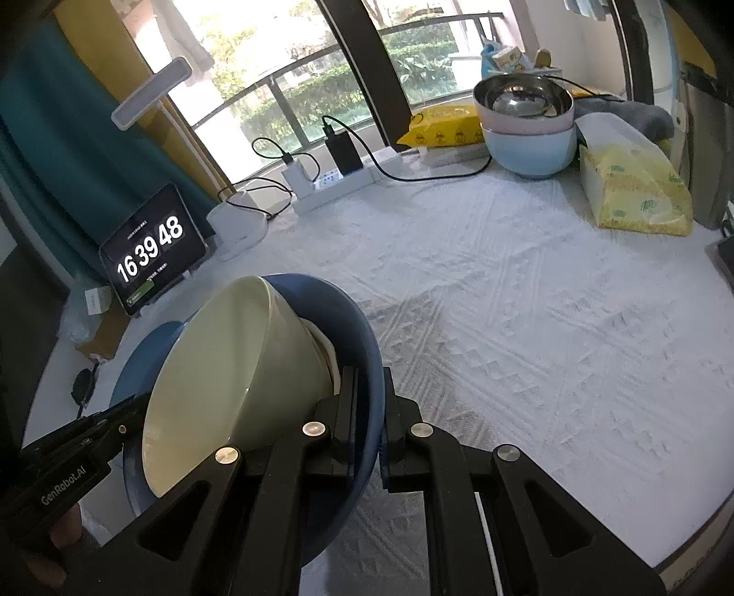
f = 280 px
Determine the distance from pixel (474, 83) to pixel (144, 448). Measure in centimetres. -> 244.8 cm.
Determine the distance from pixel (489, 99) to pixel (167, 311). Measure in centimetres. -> 58.8 cm.
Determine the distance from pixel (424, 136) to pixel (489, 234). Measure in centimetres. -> 21.2 cm.
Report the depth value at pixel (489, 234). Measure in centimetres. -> 24.6 cm.
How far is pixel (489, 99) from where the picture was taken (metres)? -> 0.248 m.
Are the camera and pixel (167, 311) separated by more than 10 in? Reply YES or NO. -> YES.
